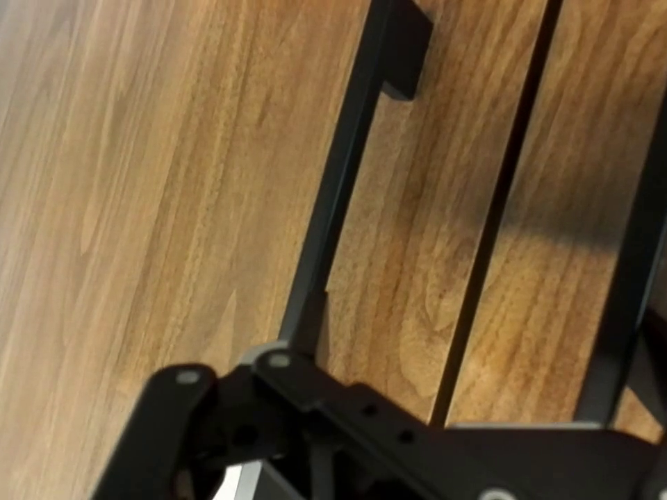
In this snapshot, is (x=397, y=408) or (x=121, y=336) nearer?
(x=397, y=408)

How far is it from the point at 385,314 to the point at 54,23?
1.208 ft

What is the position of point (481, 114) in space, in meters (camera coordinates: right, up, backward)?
(0.057, 0.052, -0.193)

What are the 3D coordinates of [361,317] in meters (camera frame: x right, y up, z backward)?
(0.012, -0.028, -0.211)

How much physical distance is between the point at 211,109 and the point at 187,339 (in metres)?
0.125

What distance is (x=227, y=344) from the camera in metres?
0.252

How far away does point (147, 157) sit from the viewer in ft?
1.023

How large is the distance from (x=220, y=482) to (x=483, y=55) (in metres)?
0.174

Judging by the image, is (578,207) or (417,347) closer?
(578,207)

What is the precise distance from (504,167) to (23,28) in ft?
1.408

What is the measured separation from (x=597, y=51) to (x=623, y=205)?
5.6 centimetres

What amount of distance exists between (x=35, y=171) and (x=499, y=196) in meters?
0.345

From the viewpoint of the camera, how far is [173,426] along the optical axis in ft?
0.310

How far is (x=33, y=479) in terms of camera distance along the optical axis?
0.331 metres

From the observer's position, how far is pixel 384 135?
0.218 metres

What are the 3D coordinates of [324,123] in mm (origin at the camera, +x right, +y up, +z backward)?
(-4, 59, -238)

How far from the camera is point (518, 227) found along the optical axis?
0.179 metres

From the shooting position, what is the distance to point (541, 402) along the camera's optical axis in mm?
166

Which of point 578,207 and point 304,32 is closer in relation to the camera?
point 578,207

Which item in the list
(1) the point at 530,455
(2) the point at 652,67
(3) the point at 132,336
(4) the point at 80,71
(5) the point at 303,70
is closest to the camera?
(1) the point at 530,455

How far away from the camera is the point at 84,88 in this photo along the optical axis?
366 mm

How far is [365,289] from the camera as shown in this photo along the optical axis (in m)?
0.212

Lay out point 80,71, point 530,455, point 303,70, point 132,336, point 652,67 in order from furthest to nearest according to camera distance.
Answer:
point 80,71 > point 132,336 > point 303,70 > point 652,67 > point 530,455
